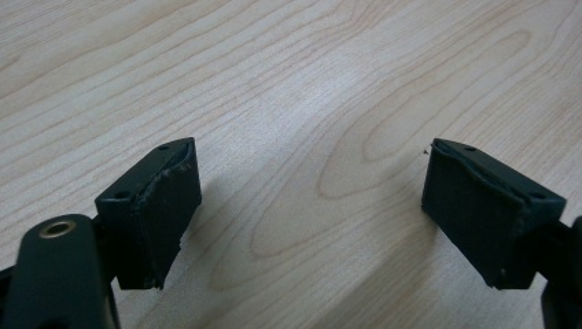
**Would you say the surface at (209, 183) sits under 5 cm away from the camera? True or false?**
False.

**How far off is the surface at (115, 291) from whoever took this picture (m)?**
0.089 m.

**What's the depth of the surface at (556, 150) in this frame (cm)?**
11.0 cm.

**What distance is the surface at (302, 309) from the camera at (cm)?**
8.8 cm.

